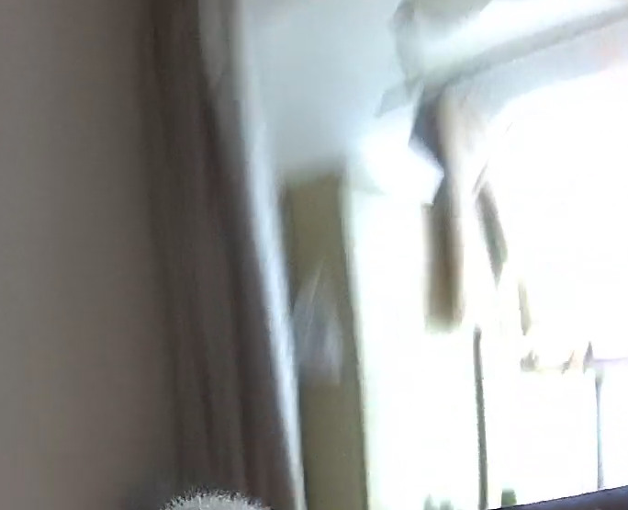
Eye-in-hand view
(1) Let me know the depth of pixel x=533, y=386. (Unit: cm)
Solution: 296.4 centimetres or so.
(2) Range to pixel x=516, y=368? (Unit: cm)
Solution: It's about 283.0 centimetres away.
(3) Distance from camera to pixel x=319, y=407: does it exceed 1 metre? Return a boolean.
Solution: True
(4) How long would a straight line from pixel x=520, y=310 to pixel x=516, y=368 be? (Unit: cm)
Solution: The distance is about 24.6 centimetres.
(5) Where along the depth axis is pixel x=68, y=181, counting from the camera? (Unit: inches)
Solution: 77.8 inches.
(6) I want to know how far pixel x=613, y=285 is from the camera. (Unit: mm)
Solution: About 2948 millimetres.
